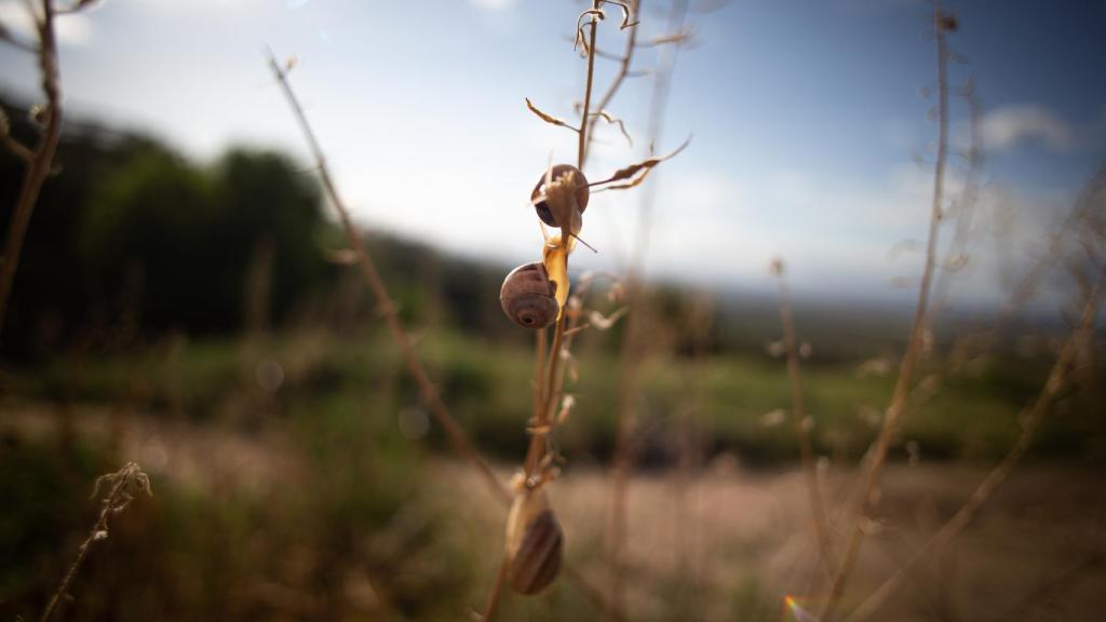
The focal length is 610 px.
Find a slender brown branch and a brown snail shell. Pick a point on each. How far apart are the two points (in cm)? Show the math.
Slender brown branch: at (388, 305), depth ≈ 15.0 cm
Brown snail shell: at (533, 542), depth ≈ 11.1 cm
Gap in the image plane ≈ 5.7 cm
Depth gap = 15.0 - 11.1 = 3.9 cm
Total distance = √(gap in the image plane² + depth gap²) = √(5.7² + 3.9²) = 6.9 cm
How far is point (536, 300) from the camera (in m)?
0.096
